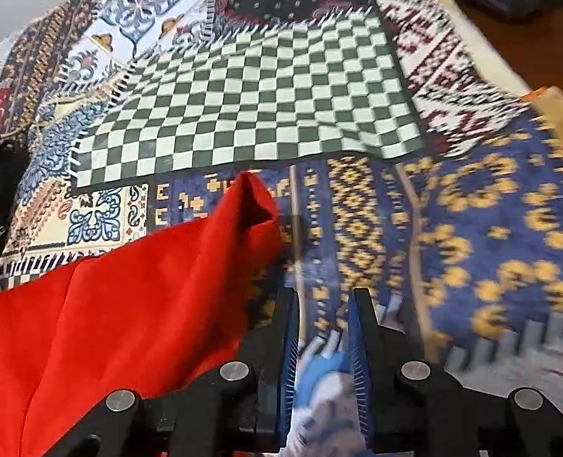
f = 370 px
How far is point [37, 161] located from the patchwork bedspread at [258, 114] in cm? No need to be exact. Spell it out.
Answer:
Twenty-three centimetres
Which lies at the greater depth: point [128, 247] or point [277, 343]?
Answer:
Point [128, 247]
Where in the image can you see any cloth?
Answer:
[255, 198]
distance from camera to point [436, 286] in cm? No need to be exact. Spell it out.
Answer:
Fourteen centimetres
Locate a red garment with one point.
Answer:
[79, 341]
